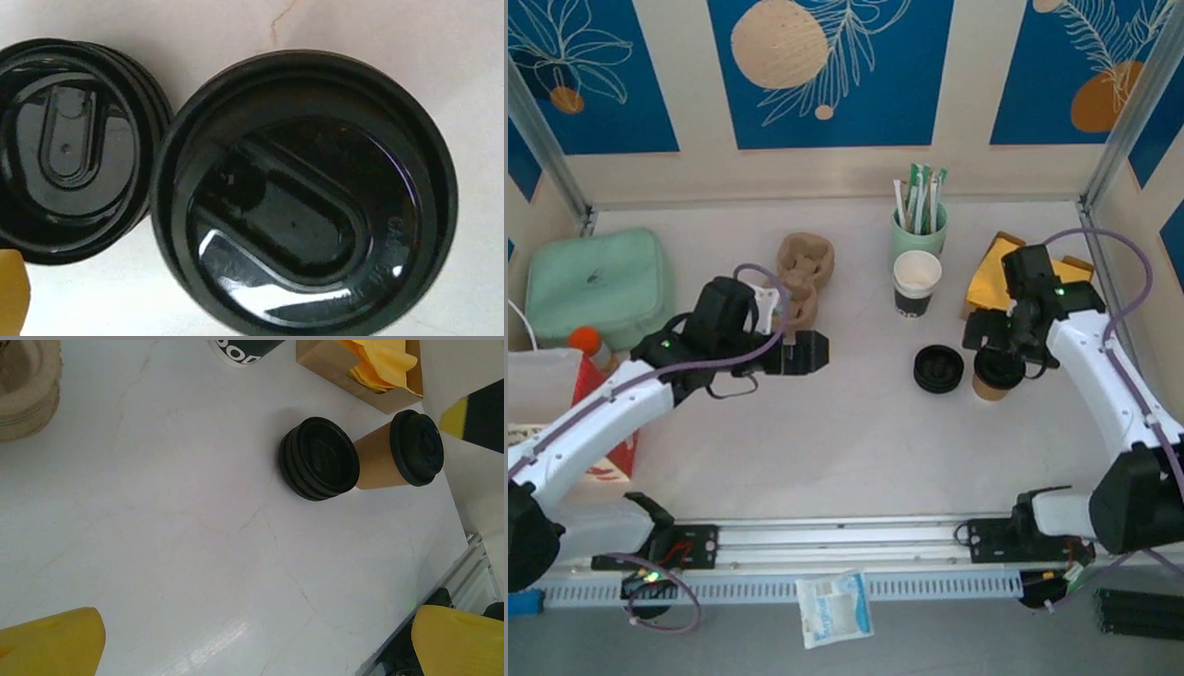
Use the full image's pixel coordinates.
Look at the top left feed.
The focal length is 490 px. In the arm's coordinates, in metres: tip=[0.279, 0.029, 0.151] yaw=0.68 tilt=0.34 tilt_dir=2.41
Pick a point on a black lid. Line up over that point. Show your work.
Black lid: at (304, 196)
Where the gripper would land: (278, 216)
Gap right in the picture ≈ 0.006 m
Gap up in the picture ≈ 0.006 m
Picture right, in the arm's axes = (cos(yaw), sin(yaw)) = (cos(0.68), sin(0.68)) = (0.778, 0.629)
Picture up, in the arm's axes = (-sin(yaw), cos(yaw)) = (-0.629, 0.778)
Move = gap right * picture right + gap up * picture up = 0.006 * (0.778, 0.629) + 0.006 * (-0.629, 0.778) = (0.001, 0.008) m
Target = tip + move = (0.279, 0.029) + (0.001, 0.008) = (0.280, 0.037) m
Length of the move = sqrt(0.001^2 + 0.008^2) = 0.008 m
Lined up before moving (within 0.02 m)? 0.008 < 0.02, so yes
